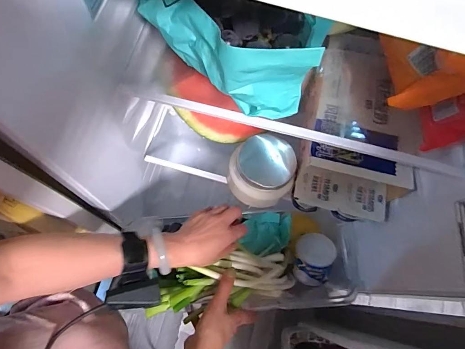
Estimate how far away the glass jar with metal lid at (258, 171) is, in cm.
47.6
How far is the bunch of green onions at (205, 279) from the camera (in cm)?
50.6
